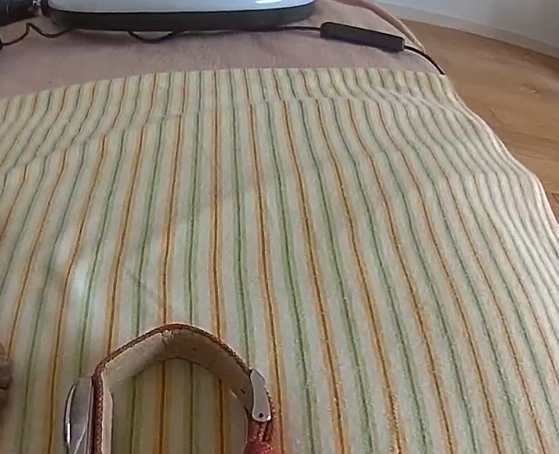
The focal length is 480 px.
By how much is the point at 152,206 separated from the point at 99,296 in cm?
5.0

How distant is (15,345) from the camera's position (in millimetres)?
144

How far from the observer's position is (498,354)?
0.164 meters

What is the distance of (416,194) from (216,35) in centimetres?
22.8

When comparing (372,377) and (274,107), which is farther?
(274,107)

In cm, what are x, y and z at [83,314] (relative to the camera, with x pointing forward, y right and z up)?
(15.6, -6.8, -2.9)

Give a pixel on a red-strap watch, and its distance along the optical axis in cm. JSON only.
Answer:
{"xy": [168, 434], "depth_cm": 12.9}

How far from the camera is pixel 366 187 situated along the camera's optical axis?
0.218m

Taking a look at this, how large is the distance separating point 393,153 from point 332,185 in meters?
0.046

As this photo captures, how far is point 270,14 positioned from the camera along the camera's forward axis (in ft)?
1.211

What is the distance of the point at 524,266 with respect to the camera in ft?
0.657

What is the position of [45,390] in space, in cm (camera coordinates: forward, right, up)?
(13.4, -7.4, -5.0)

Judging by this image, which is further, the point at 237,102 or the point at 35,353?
the point at 237,102

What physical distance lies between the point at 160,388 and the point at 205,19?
297mm

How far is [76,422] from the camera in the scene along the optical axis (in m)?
0.108

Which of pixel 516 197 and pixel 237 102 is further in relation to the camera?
pixel 237 102

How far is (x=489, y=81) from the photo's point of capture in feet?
4.148

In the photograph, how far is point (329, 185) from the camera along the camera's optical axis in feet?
0.709
